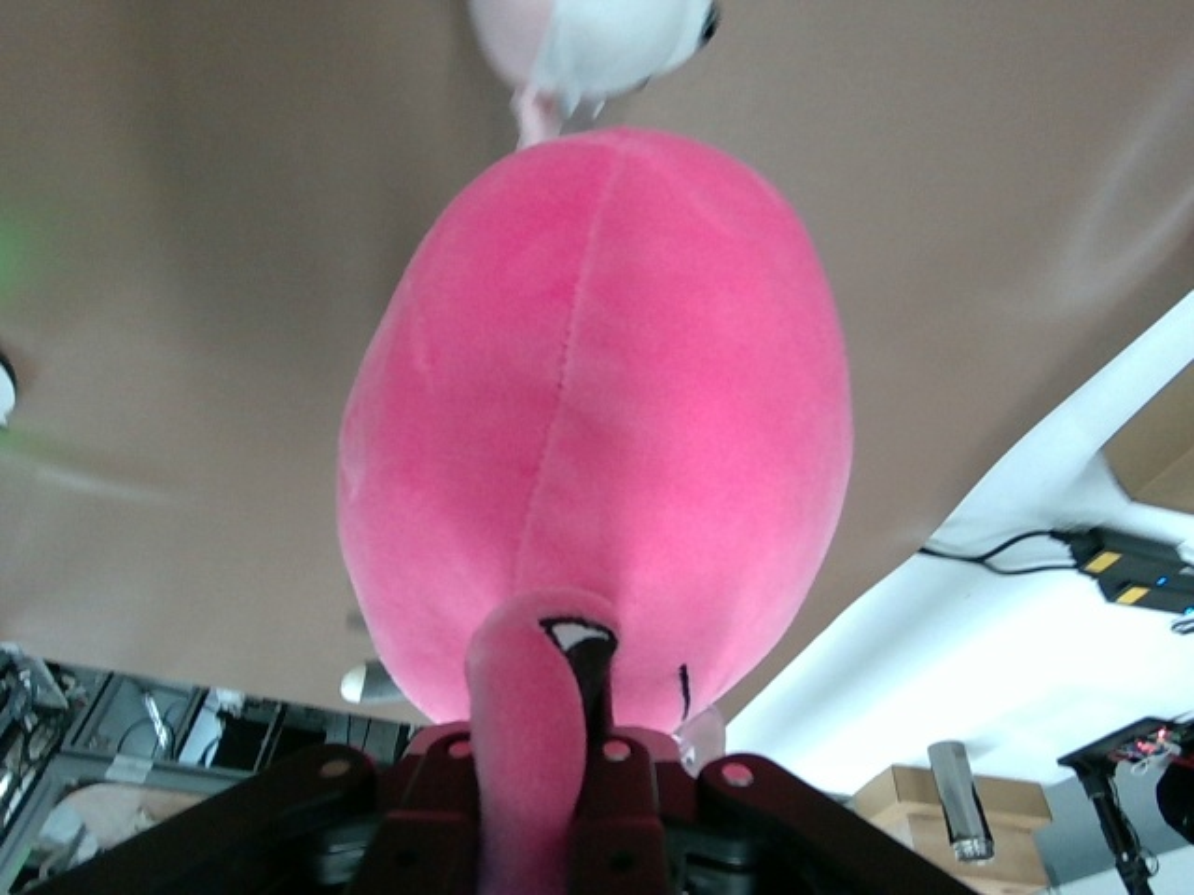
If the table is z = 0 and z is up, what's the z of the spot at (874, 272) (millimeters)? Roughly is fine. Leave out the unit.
0
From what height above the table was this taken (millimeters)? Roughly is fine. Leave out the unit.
495
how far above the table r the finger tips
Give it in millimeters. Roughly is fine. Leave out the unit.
429
